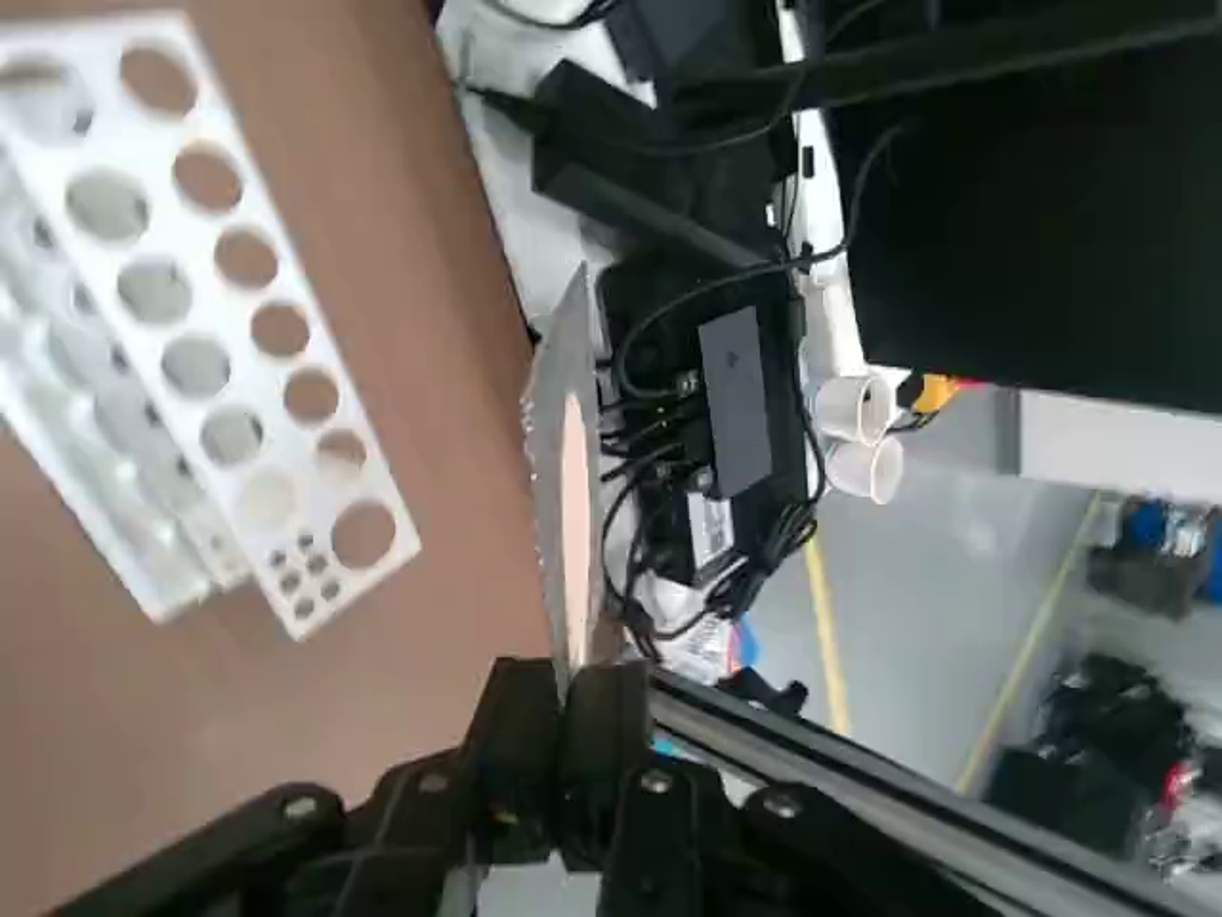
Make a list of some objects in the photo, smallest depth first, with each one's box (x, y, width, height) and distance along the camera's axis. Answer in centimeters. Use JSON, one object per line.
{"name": "black cable", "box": [464, 71, 342, 88], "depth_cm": 44.2}
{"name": "black power adapter", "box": [470, 61, 326, 208], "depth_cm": 45.9}
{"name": "black cable", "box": [613, 124, 294, 277], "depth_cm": 48.7}
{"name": "black monitor", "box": [832, 36, 390, 377], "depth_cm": 52.3}
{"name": "black cable", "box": [624, 501, 46, 160], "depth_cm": 58.6}
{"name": "black cable", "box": [653, 359, 174, 283], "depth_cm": 65.1}
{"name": "white paper cup", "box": [813, 373, 82, 72], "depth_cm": 71.3}
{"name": "white paper cup", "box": [827, 437, 78, 67], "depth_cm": 75.4}

